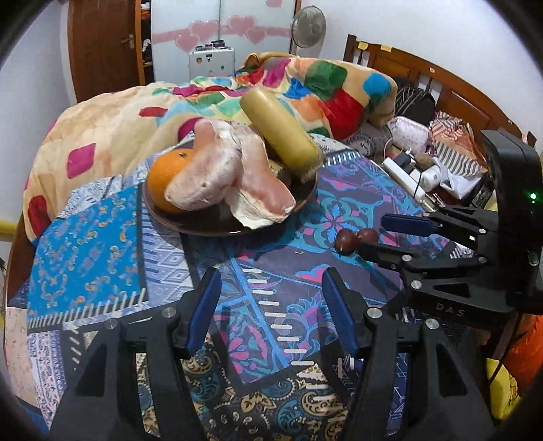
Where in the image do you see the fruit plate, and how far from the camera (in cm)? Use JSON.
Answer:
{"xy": [203, 226], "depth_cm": 16.6}

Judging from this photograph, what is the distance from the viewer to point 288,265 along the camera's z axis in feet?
0.54

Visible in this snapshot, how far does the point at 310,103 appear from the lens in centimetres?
52.9

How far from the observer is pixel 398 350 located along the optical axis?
6.1 centimetres

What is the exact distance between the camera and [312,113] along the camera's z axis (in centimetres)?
51.3

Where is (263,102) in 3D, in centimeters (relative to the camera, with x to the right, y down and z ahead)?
(-0.8, -11.3, 18.0)

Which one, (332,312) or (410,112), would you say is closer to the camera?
(332,312)

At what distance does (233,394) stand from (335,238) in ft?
0.51

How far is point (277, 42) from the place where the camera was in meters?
1.53

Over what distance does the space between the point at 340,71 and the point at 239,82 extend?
0.52 m

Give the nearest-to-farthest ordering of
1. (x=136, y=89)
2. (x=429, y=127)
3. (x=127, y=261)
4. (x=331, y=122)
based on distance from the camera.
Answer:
(x=127, y=261), (x=331, y=122), (x=136, y=89), (x=429, y=127)

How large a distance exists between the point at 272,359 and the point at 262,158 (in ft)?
0.53

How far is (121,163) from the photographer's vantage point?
34.1cm

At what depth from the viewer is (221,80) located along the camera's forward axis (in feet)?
2.70

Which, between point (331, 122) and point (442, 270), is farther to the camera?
point (331, 122)

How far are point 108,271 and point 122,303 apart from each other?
39mm

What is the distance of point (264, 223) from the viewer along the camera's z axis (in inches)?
6.27

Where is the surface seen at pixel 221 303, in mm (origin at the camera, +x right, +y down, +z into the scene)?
(-37, 62, 141)
